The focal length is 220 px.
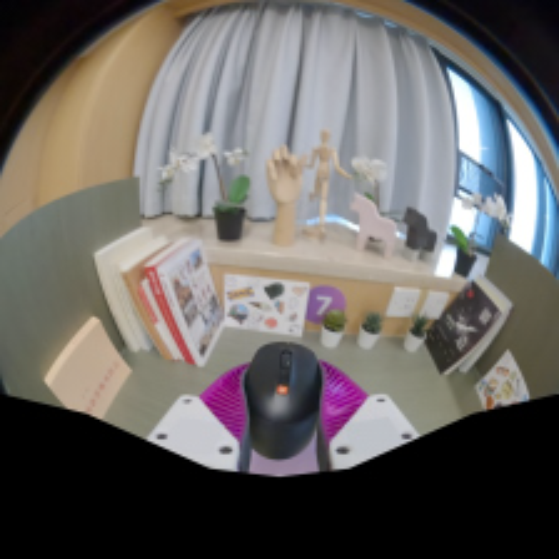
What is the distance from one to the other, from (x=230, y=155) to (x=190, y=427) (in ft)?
1.899

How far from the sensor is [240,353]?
1.646 feet

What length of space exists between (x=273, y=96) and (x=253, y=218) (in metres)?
0.481

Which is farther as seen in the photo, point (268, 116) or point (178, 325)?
point (268, 116)

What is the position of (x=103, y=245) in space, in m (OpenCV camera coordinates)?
(-0.381, -0.071, 0.350)

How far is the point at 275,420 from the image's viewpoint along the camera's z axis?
0.331 feet

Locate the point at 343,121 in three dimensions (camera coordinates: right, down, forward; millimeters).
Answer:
(244, -609, 652)

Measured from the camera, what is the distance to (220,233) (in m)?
0.550

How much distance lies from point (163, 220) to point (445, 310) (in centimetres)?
105.4

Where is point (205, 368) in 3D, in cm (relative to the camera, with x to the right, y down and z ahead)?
(-16.8, 20.3, 44.8)

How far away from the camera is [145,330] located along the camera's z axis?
0.442 meters

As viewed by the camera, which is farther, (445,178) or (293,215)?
(445,178)

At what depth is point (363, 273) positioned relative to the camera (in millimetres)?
505

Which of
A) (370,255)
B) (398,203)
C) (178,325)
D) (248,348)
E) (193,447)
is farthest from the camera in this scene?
(398,203)

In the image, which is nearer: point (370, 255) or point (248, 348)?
point (248, 348)

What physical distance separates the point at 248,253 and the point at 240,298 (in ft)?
0.398

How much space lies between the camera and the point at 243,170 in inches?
29.43

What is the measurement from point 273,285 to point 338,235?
302mm

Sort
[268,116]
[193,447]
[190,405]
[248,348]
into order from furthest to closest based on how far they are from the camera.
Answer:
[268,116] > [248,348] > [190,405] > [193,447]

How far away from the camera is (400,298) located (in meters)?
0.520

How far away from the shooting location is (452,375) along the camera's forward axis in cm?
41.9

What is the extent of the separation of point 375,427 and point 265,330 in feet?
1.706

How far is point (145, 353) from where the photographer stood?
45.0 centimetres
